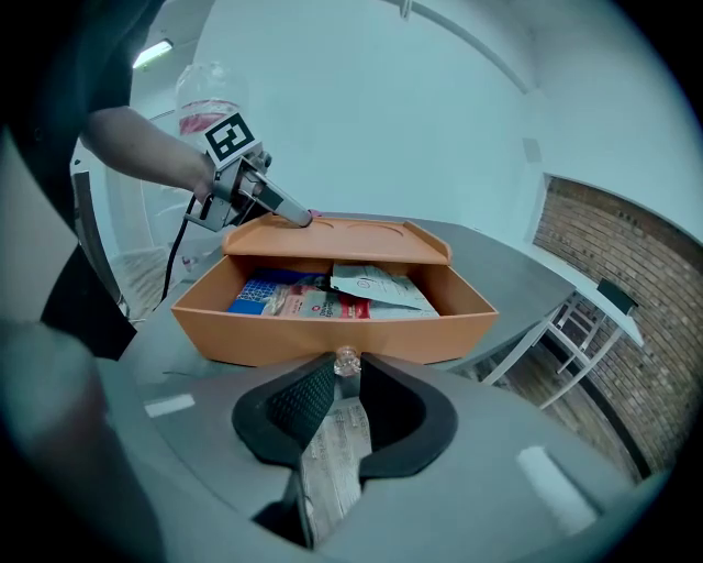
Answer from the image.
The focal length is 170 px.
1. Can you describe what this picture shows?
A gripper holds a strip of printed paper in front of an open orange-brown box of packets on a grey table, while a person holds another gripper device by the box's lid.
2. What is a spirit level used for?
A spirit level is used to check whether a surface is perfectly horizontal or vertical.
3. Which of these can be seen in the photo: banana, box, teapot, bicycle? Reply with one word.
Box
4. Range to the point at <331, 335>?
Depth: 10.9 centimeters.
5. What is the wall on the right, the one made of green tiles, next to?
It's brick, not green tiles; a white table is nearby.
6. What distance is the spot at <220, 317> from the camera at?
That's 10.0 centimeters.
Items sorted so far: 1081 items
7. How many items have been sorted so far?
So far, 1081 items have been sorted.
